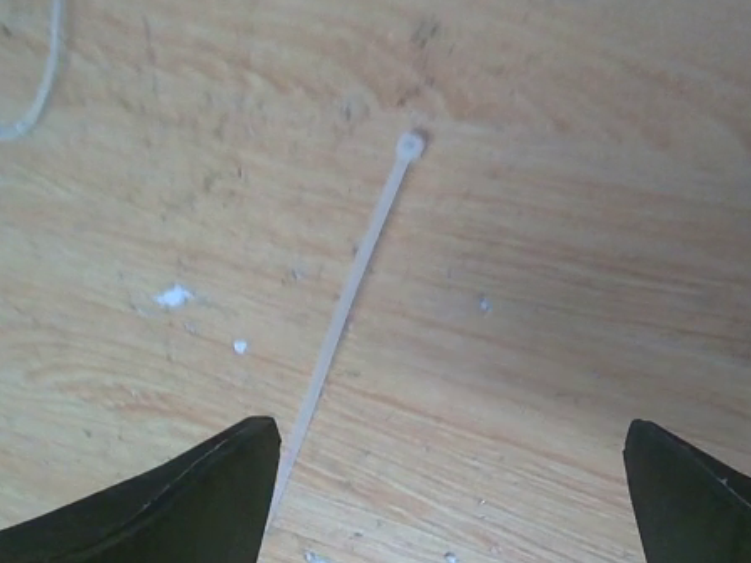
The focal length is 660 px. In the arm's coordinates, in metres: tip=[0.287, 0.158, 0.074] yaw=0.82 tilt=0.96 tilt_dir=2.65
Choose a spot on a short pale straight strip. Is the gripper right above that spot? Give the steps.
Short pale straight strip: at (411, 143)
Going straight down, the gripper lands at: (520, 420)
Offset right in the image ~ -0.035 m
Offset up in the image ~ 0.092 m
Image right, in the arm's axes = (cos(yaw), sin(yaw)) = (cos(0.82), sin(0.82)) = (0.682, 0.731)
Image up, in the arm's axes = (-sin(yaw), cos(yaw)) = (-0.731, 0.682)
Move = offset right * image right + offset up * image up = -0.035 * (0.682, 0.731) + 0.092 * (-0.731, 0.682) = (-0.091, 0.037) m
Goal = tip + move = (0.287, 0.158) + (-0.091, 0.037) = (0.196, 0.195) m
Length of the move = sqrt((-0.091)**2 + 0.037**2) = 0.098 m
Lined up (within 0.02 m)? 0.098 >= 0.02, so no
